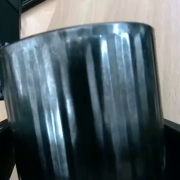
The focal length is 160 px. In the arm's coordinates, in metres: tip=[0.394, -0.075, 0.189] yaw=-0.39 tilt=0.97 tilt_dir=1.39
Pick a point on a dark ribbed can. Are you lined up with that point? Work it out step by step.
Dark ribbed can: pixel (80, 90)
Where the gripper would land if lowered vertically: (82, 118)
Error right in the image ~ 0.010 m
Error up in the image ~ -0.010 m, ignoring height (the point only appears above the landing spot because of the viewpoint)
Image right, in the arm's axes = (cos(yaw), sin(yaw)) = (cos(-0.39), sin(-0.39)) = (0.925, -0.380)
Image up, in the arm's axes = (-sin(yaw), cos(yaw)) = (0.380, 0.925)
Move = error right * image right + error up * image up = 0.010 * (0.925, -0.380) + (-0.010) * (0.380, 0.925) = (0.005, -0.013) m
Target = tip + move = (0.394, -0.075) + (0.005, -0.013) = (0.399, -0.088) m
Length of the move = sqrt(0.005**2 + (-0.013)**2) = 0.014 m
Lined up (within 0.02 m)? 0.014 < 0.02, so yes
